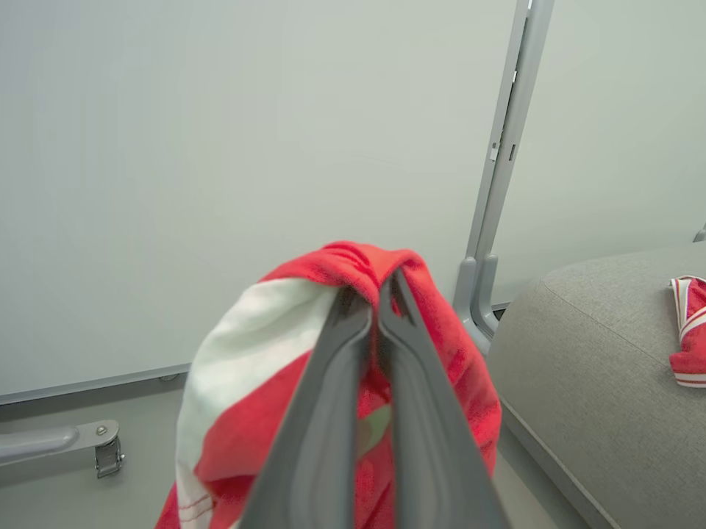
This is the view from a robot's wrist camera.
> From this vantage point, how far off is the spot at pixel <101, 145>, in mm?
489
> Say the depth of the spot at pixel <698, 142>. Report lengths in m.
0.952
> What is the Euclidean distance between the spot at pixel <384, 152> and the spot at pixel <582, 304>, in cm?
40.4
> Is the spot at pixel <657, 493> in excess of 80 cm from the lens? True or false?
false
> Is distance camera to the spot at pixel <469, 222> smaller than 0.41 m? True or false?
false
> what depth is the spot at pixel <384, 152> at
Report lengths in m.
0.643
